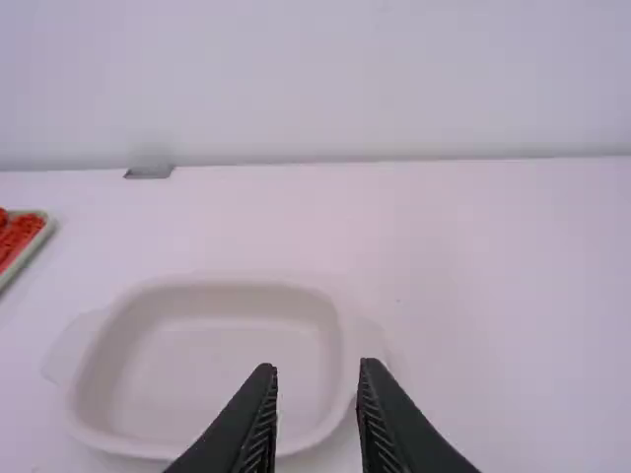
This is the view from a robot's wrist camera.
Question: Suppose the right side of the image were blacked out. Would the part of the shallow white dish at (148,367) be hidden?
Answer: no

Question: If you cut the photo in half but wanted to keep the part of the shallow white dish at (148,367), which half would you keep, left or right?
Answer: left

